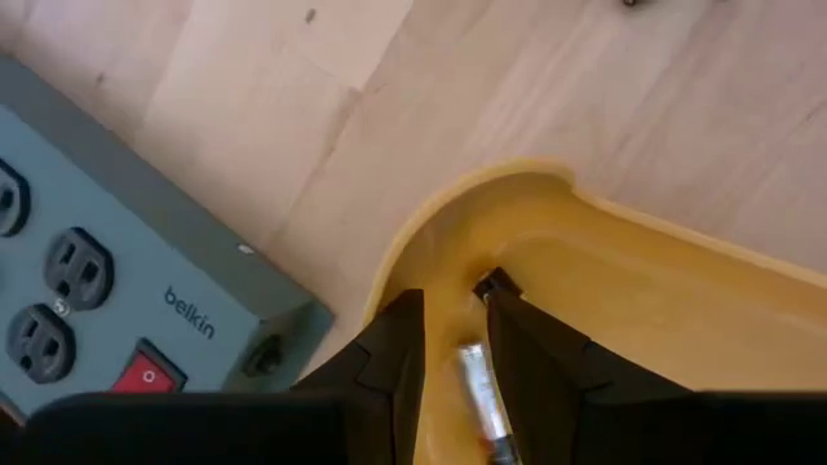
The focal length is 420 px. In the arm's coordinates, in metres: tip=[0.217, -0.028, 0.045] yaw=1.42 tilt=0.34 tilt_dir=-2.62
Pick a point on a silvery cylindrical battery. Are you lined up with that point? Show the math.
Silvery cylindrical battery: pixel (472, 350)
Where the gripper would land: (472, 277)
Offset right in the picture: about 0.000 m
Offset up in the picture: about -0.027 m
Picture right, in the arm's axes = (cos(yaw), sin(yaw)) = (cos(1.42), sin(1.42)) = (0.150, 0.989)
Picture up, in the arm's axes = (-sin(yaw), cos(yaw)) = (-0.989, 0.150)
Move = offset right * picture right + offset up * picture up = 0.000 * (0.150, 0.989) + (-0.027) * (-0.989, 0.150) = (0.027, -0.004) m
Target = tip + move = (0.217, -0.028) + (0.027, -0.004) = (0.244, -0.032) m
Length of the move = sqrt(0.027^2 + (-0.004)^2) = 0.027 m
Lined up (within 0.02 m)? 0.027 >= 0.02, so no
